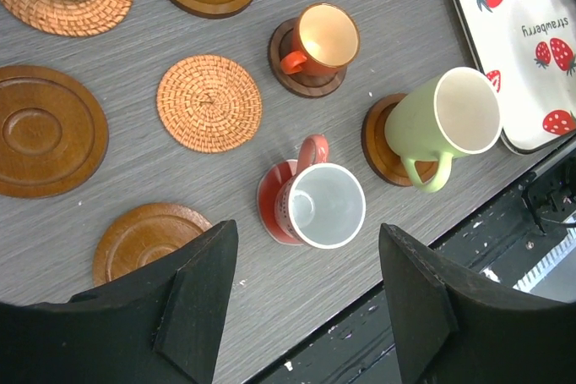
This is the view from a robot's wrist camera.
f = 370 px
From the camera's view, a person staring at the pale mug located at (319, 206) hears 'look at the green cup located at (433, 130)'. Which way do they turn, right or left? right
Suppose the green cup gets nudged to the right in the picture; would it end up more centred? no
